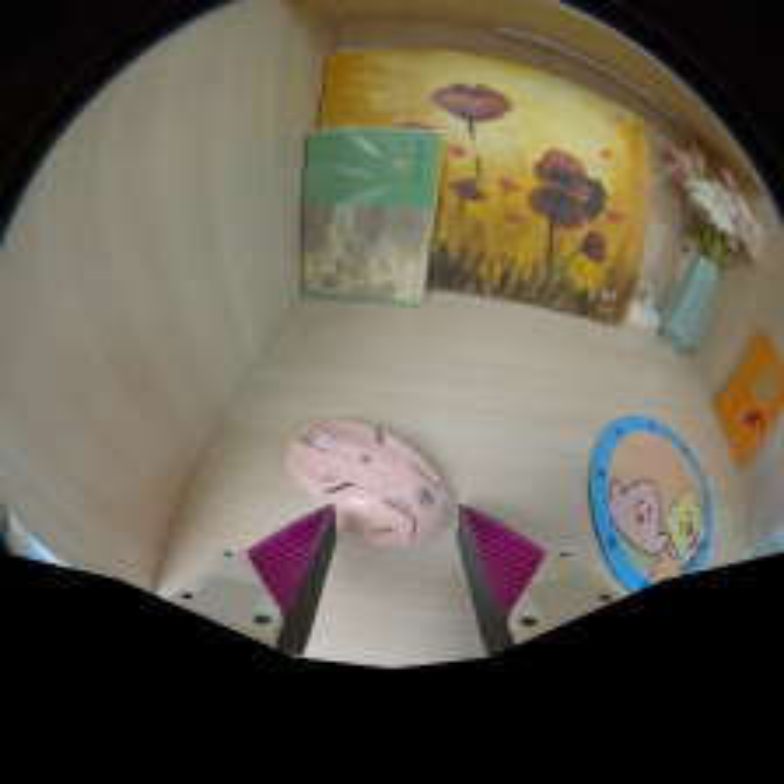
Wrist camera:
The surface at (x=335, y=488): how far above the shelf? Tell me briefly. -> It's 1.3 inches up.
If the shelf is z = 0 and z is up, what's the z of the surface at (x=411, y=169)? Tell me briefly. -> It's 6.9 inches up.
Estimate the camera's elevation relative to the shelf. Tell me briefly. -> It's 8.2 inches up.
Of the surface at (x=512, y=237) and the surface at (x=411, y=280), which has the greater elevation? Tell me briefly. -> The surface at (x=512, y=237) is higher.
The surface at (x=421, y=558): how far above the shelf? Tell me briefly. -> It's 0.0 inches up.
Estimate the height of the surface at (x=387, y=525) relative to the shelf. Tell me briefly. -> It's 1.0 inches up.
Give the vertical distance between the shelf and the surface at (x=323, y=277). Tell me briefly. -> It's 1.2 inches up.
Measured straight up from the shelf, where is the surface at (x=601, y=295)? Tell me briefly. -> It's 1.9 inches up.
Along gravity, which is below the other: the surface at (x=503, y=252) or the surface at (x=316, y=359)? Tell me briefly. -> The surface at (x=316, y=359) is lower.
